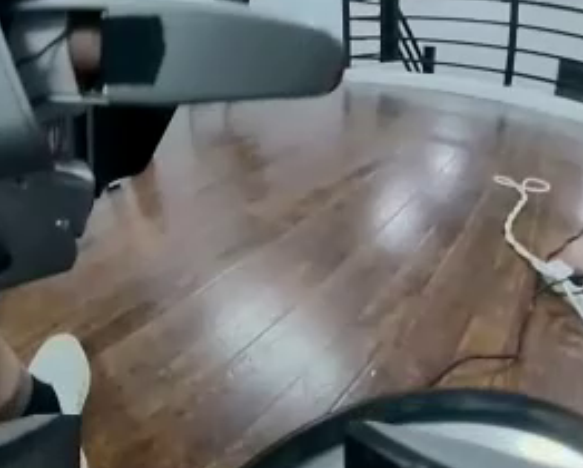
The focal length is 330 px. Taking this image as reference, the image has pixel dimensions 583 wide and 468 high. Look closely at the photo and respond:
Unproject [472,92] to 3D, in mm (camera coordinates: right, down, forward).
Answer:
(1427, -1079, 2476)

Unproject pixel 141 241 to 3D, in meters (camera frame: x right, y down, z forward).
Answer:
(-0.372, 0.017, 0.779)

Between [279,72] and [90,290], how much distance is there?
2.202ft

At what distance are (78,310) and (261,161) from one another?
850 mm

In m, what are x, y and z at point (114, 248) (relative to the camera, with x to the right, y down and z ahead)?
(-0.434, 0.033, 0.752)

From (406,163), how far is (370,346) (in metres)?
0.834

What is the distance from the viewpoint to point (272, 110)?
6.658ft

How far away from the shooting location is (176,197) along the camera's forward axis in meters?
0.989

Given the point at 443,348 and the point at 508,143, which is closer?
the point at 443,348

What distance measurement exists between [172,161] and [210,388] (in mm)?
1060

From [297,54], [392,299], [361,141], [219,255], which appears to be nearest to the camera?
[297,54]

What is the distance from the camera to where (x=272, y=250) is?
747mm

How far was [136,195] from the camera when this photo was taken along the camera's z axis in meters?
1.017

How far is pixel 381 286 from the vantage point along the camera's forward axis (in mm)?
646

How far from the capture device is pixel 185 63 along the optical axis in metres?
0.117

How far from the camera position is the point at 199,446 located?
0.371 metres

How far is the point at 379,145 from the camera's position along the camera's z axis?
1.365 metres

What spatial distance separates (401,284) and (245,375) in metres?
0.349

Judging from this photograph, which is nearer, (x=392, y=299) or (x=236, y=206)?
(x=392, y=299)

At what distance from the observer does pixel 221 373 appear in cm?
47.1

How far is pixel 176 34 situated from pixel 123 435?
0.468m

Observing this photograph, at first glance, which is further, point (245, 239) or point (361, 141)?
point (361, 141)

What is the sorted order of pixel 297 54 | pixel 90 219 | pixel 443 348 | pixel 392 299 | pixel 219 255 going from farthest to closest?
1. pixel 90 219
2. pixel 219 255
3. pixel 392 299
4. pixel 443 348
5. pixel 297 54
